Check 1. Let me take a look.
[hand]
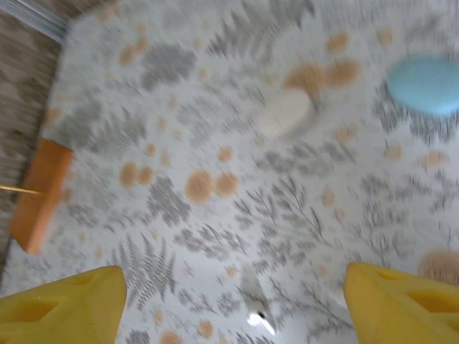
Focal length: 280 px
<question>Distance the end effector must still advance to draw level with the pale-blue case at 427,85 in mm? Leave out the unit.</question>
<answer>157</answer>
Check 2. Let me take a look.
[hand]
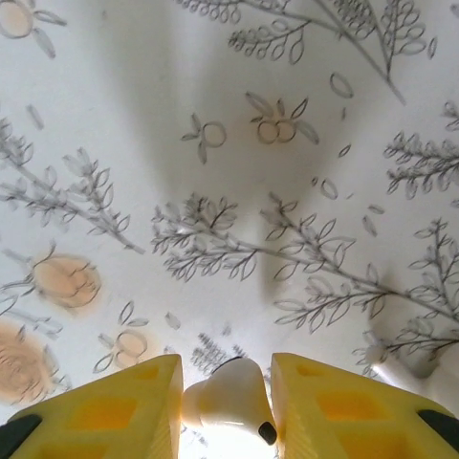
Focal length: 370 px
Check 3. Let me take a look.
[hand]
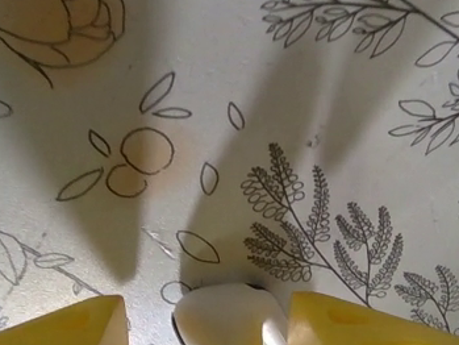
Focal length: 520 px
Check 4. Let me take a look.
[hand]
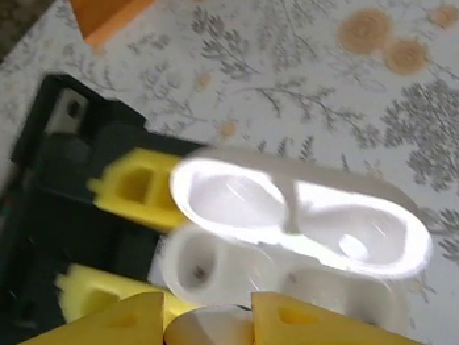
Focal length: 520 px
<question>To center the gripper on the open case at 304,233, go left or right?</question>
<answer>right</answer>
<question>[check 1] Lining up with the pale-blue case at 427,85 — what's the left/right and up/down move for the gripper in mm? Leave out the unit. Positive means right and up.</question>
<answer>[156, 41]</answer>
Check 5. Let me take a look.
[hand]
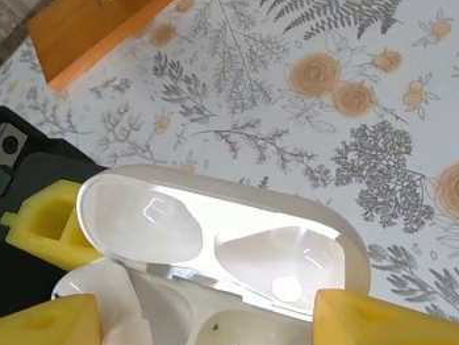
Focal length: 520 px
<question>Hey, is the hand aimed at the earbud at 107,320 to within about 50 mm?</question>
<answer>Yes</answer>
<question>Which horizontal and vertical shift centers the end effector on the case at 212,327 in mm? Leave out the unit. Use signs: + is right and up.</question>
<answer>[1, -6]</answer>
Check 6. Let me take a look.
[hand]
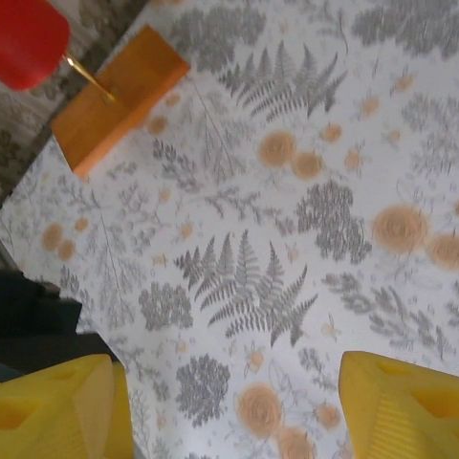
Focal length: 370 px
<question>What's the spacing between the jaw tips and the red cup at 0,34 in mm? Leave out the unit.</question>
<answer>324</answer>
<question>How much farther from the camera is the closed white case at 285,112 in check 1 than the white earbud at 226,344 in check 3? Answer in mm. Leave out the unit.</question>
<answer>191</answer>
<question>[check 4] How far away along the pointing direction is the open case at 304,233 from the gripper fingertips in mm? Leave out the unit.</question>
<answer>27</answer>
